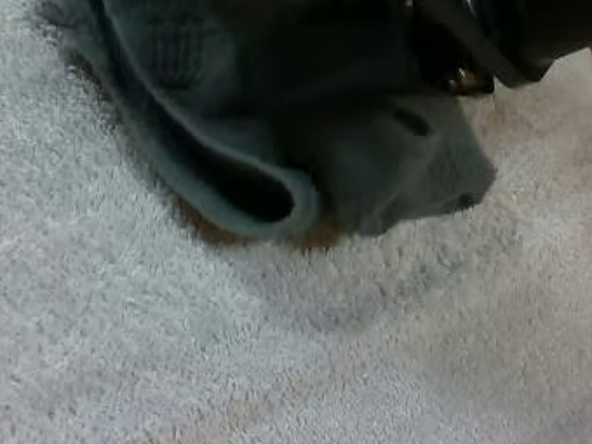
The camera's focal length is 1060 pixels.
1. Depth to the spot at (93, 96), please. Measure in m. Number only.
0.336
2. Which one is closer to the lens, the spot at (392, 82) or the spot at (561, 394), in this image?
spot at (392, 82)
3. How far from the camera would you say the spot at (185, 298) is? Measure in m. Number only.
0.330
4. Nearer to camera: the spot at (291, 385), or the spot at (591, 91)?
spot at (291, 385)
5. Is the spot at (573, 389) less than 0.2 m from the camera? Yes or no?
no
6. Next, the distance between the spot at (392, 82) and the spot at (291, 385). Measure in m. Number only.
0.106
